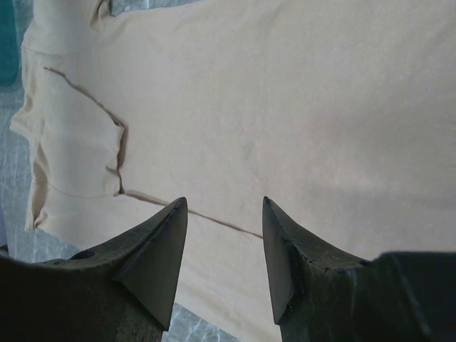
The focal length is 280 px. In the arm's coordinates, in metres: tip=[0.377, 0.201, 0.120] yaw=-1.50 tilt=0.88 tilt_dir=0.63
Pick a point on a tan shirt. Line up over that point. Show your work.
Tan shirt: at (285, 107)
Where the gripper would land: (297, 174)
Error right in the picture ≈ -0.011 m
Error up in the picture ≈ 0.056 m
Picture right, in the arm's axes = (cos(yaw), sin(yaw)) = (cos(-1.50), sin(-1.50)) = (0.071, -0.997)
Picture up, in the arm's axes = (-sin(yaw), cos(yaw)) = (0.997, 0.071)
Move = error right × picture right + error up × picture up = -0.011 × (0.071, -0.997) + 0.056 × (0.997, 0.071) = (0.055, 0.015) m
New position = tip + move = (0.377, 0.201) + (0.055, 0.015) = (0.432, 0.216) m
Length of the move = √(0.055² + 0.015²) = 0.057 m
Lined up already (within 0.02 m)? 0.057 ≥ 0.02, so no
